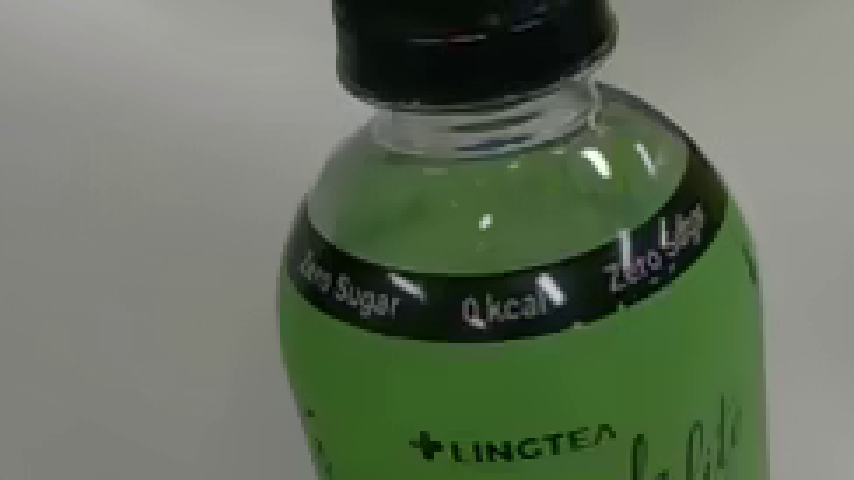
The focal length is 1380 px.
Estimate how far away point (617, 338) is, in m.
0.156
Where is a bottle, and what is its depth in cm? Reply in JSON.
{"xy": [551, 464], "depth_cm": 16.0}
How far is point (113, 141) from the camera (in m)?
0.566
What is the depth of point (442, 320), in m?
0.153
